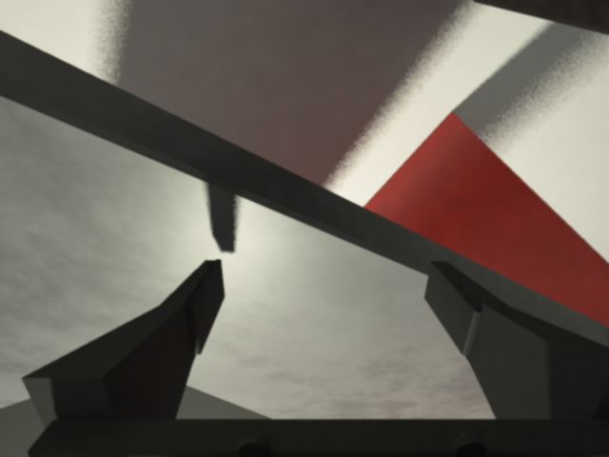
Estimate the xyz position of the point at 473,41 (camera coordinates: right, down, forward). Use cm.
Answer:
(42.3, -46.8, 71.8)

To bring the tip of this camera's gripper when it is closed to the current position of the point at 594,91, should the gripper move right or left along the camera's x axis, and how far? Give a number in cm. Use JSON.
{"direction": "right", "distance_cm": 81.1}

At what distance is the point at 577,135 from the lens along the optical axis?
902mm

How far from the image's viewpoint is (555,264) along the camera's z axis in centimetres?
47.7

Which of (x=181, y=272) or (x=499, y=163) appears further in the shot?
(x=499, y=163)

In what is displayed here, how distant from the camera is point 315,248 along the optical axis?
0.12m

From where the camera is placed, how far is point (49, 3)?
0.64 metres

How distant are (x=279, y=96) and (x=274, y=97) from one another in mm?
14

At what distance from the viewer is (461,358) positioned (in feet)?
0.64

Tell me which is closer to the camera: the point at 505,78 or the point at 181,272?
the point at 181,272

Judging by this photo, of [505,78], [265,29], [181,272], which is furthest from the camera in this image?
[505,78]

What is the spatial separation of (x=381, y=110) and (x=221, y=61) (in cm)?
45.3

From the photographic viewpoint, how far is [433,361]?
0.20 meters

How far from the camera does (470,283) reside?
0.304ft

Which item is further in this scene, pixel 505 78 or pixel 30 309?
pixel 505 78

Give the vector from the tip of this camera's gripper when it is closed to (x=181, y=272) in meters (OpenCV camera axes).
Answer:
(-0.062, -0.001, 0.012)

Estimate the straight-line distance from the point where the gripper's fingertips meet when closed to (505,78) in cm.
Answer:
95.9

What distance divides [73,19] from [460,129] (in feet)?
3.24

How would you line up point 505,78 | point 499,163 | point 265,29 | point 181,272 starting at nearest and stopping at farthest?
point 181,272
point 499,163
point 265,29
point 505,78

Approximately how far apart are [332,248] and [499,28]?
89.6 cm

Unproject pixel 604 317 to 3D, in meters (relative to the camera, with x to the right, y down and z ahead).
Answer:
(0.421, 0.125, 0.403)

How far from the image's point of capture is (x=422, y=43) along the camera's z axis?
0.72m

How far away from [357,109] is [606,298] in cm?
66.8

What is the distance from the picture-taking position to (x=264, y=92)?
0.79 meters

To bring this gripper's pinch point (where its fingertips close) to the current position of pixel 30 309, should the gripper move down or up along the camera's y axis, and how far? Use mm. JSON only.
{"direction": "down", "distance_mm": 20}

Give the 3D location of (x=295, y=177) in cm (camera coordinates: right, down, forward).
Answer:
(-0.4, -2.2, 12.2)

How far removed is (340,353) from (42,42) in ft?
3.23
